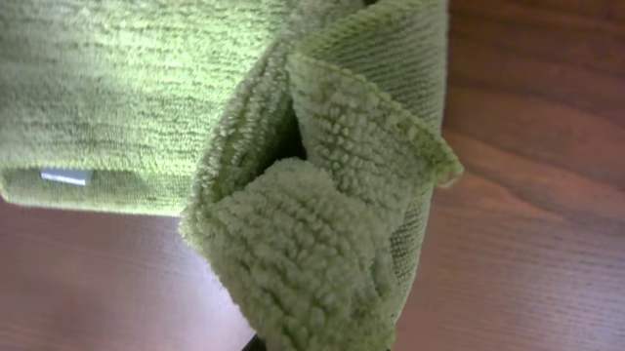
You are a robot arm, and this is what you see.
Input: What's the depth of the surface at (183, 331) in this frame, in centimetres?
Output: That's 20.5cm.
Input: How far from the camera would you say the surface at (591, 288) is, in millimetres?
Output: Roughly 165mm.
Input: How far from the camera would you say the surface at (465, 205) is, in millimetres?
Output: Estimated at 151mm.
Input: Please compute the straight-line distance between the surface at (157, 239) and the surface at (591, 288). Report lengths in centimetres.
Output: roughly 23.3cm
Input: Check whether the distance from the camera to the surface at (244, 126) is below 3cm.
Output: No.
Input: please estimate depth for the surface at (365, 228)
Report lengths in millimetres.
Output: Somewhere near 73mm.
